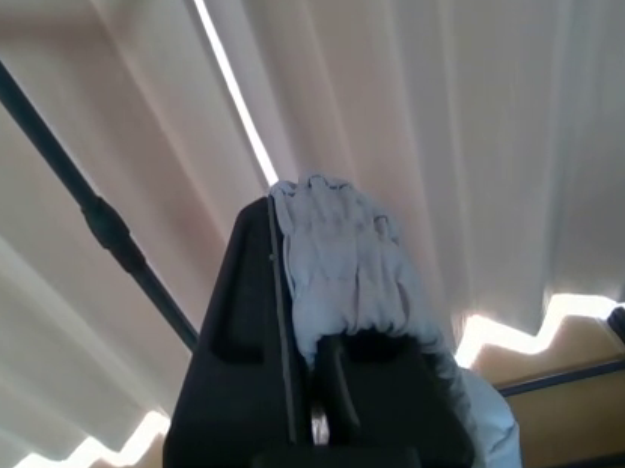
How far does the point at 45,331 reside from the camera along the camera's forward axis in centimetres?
89.5

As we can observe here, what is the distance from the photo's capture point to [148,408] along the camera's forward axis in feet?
3.717

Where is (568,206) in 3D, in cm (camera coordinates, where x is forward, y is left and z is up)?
(90.2, -43.2, 4.6)

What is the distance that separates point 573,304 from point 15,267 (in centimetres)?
109.8

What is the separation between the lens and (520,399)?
1.063 meters

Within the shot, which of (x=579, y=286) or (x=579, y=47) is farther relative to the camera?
(x=579, y=286)

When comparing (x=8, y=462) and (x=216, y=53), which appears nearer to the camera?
(x=216, y=53)

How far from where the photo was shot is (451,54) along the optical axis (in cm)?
65.7

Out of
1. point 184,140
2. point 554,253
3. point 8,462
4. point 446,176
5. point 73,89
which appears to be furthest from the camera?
point 8,462

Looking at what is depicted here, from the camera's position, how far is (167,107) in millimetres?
631

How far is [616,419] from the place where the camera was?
3.282 feet

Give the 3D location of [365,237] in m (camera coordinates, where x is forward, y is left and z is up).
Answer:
(0.114, -0.011, -0.001)

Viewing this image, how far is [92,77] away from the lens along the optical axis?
0.570 m

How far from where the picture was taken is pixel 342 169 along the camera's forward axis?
2.498ft

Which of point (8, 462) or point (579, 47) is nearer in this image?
point (579, 47)

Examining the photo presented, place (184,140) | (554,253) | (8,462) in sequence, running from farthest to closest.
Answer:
(8,462) > (554,253) > (184,140)

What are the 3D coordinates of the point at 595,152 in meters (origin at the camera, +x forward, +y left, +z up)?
(0.823, -0.434, 0.126)

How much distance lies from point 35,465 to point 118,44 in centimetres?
114.0

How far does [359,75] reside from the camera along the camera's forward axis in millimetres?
637

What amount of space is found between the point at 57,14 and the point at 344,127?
0.385 metres

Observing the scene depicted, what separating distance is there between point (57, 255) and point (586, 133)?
827 mm

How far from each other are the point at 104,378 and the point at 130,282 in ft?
1.182

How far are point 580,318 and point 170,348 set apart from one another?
87.7 cm
